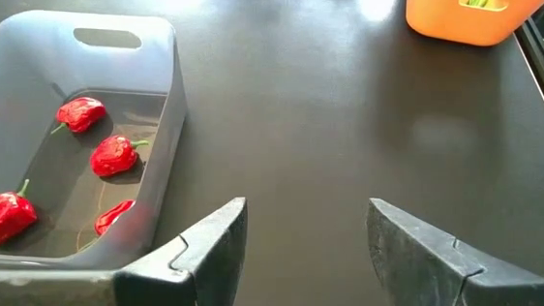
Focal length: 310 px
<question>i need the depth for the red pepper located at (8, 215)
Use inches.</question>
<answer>Approx. 8.7 inches.</answer>
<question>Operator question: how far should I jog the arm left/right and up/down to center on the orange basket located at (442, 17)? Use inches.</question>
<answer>Right: 6.9 inches, up: 3.4 inches.</answer>
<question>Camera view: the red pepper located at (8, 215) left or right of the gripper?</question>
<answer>Left.</answer>
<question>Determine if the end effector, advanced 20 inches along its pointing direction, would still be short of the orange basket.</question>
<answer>Nope.</answer>
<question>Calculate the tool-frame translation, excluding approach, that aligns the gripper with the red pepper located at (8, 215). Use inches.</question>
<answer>Left: 8.0 inches, down: 2.3 inches.</answer>
